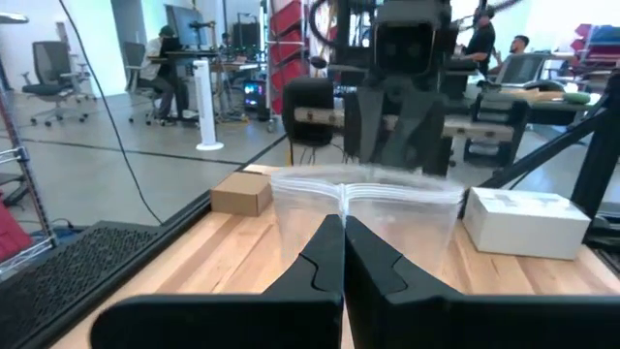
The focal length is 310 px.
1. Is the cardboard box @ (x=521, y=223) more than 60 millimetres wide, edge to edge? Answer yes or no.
Yes
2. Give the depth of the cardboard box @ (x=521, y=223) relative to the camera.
Looks like 0.511 metres.
